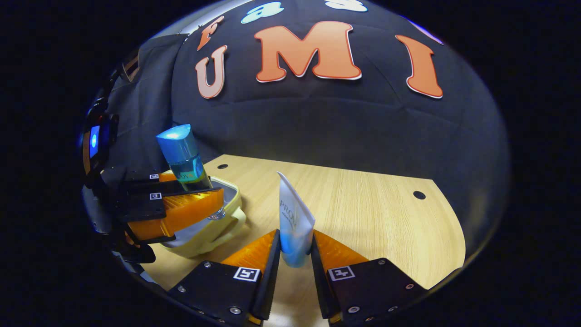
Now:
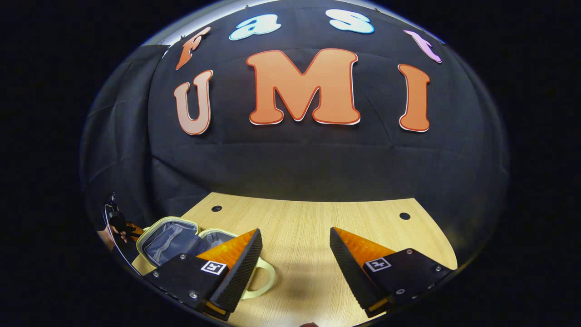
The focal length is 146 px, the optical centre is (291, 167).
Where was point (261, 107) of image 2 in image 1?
[266, 68]
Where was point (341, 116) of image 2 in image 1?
[341, 72]
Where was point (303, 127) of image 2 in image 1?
[305, 82]
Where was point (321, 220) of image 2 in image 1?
[322, 185]
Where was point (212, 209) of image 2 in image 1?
[218, 166]
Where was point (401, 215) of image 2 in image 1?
[415, 193]
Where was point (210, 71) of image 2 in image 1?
[225, 46]
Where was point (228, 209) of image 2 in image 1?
[234, 167]
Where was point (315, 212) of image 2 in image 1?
[317, 176]
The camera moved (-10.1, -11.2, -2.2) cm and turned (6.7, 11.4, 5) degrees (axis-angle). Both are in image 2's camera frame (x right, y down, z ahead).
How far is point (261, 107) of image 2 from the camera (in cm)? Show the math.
In image 1: (266, 68)
Lens distortion: too large to triangulate
Estimated depth ~ 43.7 cm
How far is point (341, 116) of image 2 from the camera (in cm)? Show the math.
In image 1: (341, 72)
Lens distortion: too large to triangulate
Estimated depth ~ 40.8 cm
